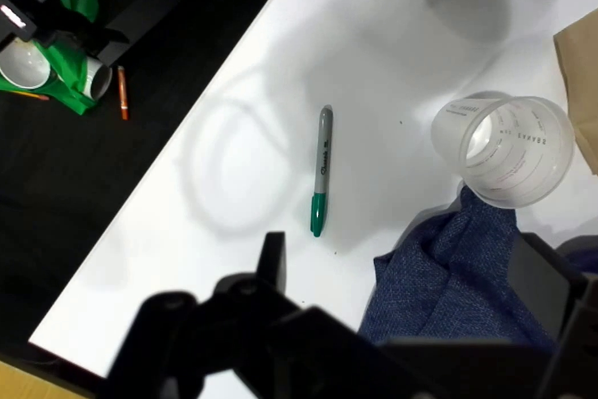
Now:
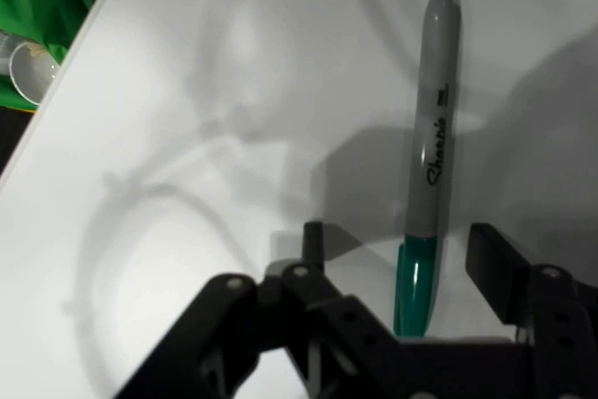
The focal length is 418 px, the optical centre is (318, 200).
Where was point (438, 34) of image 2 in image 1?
[321, 121]
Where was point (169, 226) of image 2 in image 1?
[218, 188]
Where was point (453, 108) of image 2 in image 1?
[327, 145]
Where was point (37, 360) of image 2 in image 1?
[156, 245]
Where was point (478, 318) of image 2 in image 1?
[338, 222]
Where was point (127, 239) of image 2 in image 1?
[200, 193]
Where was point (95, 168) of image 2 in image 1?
[189, 165]
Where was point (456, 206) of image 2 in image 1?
[329, 180]
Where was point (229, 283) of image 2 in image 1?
on the gripper
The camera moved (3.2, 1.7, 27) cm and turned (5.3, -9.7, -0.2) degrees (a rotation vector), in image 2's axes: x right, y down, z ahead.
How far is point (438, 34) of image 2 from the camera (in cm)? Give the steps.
Same point in image 1: (321, 121)
Lens distortion: small
With the camera's turn undone = (321, 121) rotated by (-5.3, 9.7, 0.2) degrees = (392, 160)
Shift in y = 160 − 34 = 126 px
Pixels from centre = 160 − 200 = -40 px
Depth = (focal length × move down − pixels from centre × move ahead) ÷ shift = (418 × 1.7 − (-40) × 27) ÷ 126 = (710.6 − (-1080)) ÷ 126 = 1790.6 ÷ 126 = 14.2 cm
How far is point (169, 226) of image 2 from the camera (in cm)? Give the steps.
Same point in image 1: (218, 188)
Lens distortion: small
With the camera's turn undone = (218, 188) rotated by (-5.3, 9.7, 0.2) degrees = (290, 226)
Shift in x = 290 − 169 = 121 px
Pixels from centre = 290 − 318 = -28 px
Depth = (focal length × move right − pixels from centre × move ahead) ÷ shift = (418 × 3.2 − (-28) × 27) ÷ 121 = (1337.6 − (-756)) ÷ 121 = 2093.6 ÷ 121 = 17.3 cm
